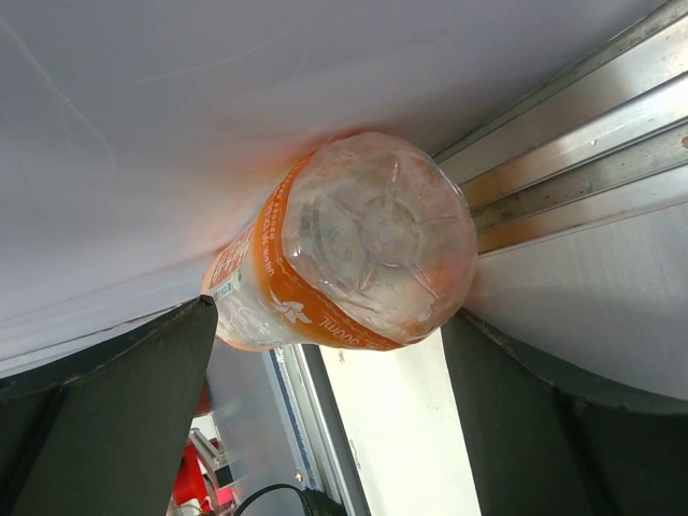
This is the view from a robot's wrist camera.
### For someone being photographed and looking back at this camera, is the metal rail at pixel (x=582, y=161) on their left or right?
left

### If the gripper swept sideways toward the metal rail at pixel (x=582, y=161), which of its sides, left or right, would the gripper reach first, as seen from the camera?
left

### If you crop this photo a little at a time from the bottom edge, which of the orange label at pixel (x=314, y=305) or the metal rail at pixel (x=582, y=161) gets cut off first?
the orange label

